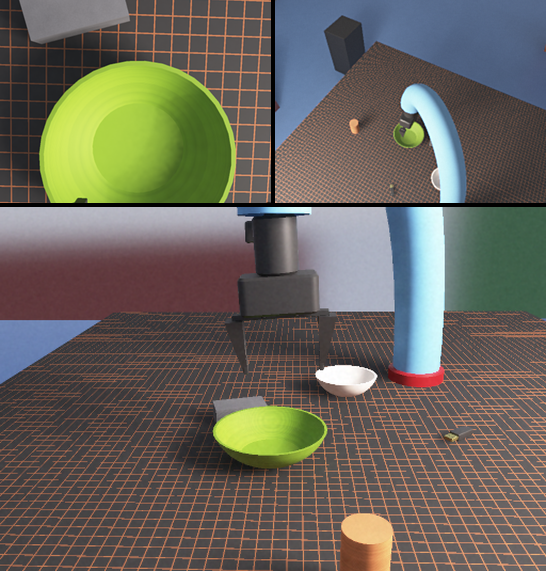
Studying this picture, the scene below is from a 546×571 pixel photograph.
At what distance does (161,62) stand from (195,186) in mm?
98

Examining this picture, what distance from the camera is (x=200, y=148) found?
0.229m

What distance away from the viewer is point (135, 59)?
23.6 centimetres

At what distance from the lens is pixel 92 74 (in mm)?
201

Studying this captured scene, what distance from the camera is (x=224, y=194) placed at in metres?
0.207

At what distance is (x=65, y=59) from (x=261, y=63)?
6.00 inches

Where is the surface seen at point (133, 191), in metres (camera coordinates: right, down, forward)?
(-0.001, 0.071, 0.240)

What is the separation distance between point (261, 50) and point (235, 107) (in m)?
0.049

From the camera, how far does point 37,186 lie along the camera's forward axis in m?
0.245

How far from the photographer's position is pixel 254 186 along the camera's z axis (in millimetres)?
244

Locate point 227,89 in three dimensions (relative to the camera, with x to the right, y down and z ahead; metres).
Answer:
(0.072, -0.009, 0.237)

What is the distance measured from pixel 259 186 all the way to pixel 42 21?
0.682 ft

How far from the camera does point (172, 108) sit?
0.231 meters

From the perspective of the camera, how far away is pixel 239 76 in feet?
0.774

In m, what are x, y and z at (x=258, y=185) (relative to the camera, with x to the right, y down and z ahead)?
(0.100, 0.068, 0.244)

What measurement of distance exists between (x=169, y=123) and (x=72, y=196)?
90 millimetres

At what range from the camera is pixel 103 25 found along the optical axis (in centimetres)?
22.5
